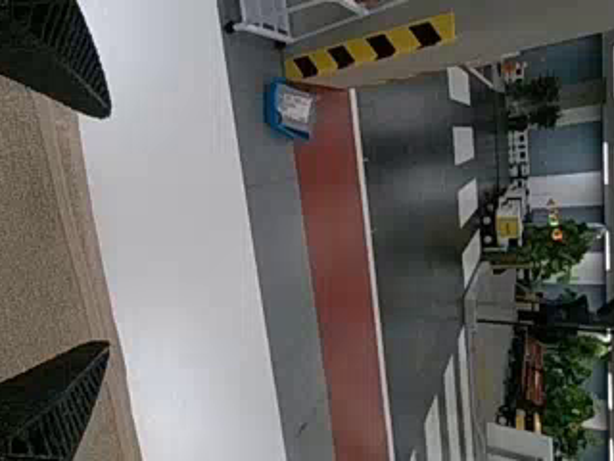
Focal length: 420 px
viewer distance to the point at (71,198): 0.283 meters.
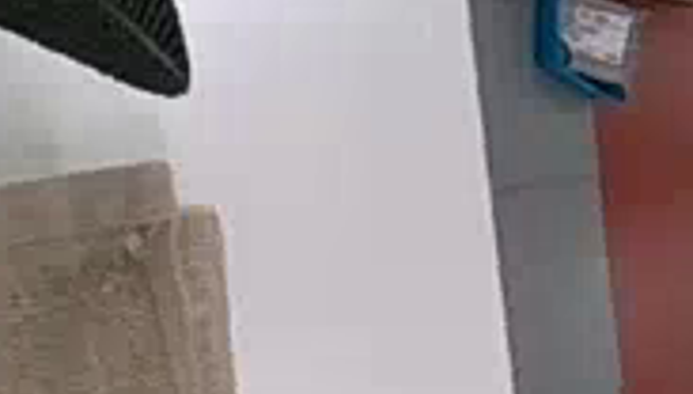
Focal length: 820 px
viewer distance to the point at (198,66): 0.331 meters.
